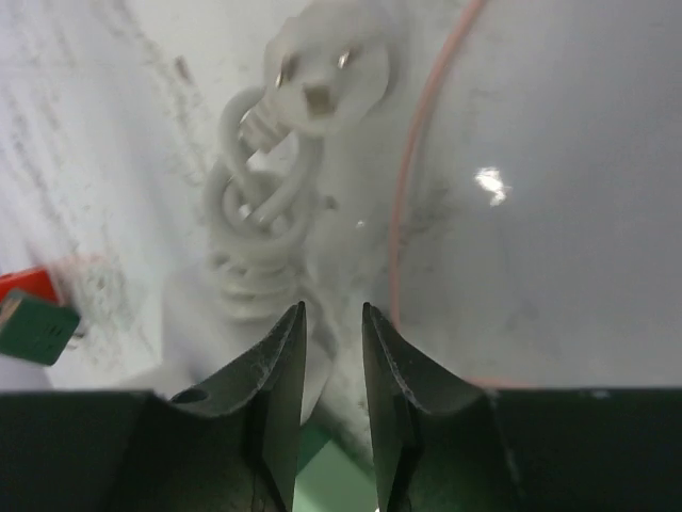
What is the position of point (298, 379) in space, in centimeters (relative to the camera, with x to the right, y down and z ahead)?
(-1.1, 3.4, 11.7)

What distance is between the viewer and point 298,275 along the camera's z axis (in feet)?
0.56

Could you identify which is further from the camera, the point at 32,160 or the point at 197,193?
the point at 32,160

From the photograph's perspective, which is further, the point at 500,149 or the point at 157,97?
the point at 157,97

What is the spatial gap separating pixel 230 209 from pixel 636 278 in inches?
5.12

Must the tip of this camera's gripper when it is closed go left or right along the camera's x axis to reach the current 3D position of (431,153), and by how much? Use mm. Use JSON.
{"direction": "right", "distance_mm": 28}

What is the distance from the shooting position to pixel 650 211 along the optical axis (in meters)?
0.09

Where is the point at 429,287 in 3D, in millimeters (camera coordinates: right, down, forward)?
(29, 10, 133)

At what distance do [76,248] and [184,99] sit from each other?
24.8 cm

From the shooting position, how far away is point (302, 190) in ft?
0.48

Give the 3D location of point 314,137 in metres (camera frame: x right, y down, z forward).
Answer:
(-0.008, -0.040, 0.140)

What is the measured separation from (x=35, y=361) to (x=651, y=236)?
0.51 m

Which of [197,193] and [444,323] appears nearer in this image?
[444,323]

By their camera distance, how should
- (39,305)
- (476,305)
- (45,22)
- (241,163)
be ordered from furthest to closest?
1. (39,305)
2. (45,22)
3. (241,163)
4. (476,305)

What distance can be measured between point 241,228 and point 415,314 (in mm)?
72

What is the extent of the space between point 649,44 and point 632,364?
0.07 meters

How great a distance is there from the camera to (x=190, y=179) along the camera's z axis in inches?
8.06

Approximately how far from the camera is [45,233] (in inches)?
16.44

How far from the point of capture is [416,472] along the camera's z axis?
0.197ft

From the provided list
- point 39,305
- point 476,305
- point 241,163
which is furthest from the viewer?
point 39,305

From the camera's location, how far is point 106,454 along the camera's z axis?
0.03m

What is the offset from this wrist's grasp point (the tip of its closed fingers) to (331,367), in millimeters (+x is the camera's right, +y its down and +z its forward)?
(-1, 27, 30)

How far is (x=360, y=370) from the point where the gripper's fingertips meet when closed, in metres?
0.03

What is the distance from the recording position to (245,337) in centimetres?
16.1

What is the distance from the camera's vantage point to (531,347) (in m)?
0.12

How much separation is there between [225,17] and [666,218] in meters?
0.15

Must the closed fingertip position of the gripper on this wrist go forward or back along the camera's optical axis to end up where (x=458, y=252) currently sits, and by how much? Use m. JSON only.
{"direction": "back", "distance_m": 0.027}
